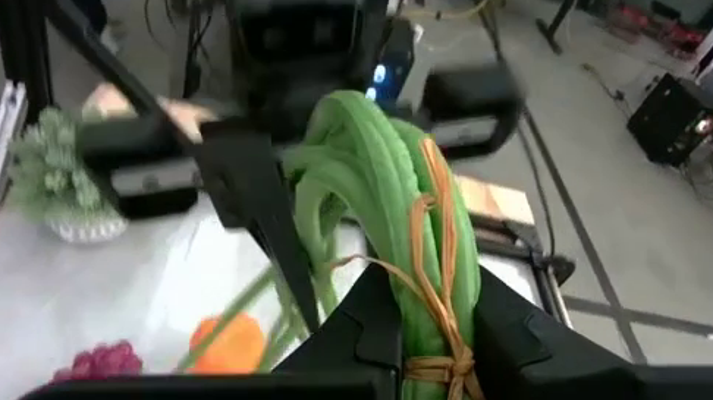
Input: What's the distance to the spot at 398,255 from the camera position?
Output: Roughly 85 millimeters
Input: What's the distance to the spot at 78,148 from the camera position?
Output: Roughly 180 millimeters
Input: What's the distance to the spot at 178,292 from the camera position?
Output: Roughly 549 millimeters
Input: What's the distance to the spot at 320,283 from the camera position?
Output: Roughly 165 millimeters
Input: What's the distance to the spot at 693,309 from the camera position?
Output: Roughly 2048 millimeters
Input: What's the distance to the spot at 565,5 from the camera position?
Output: Roughly 3975 millimeters
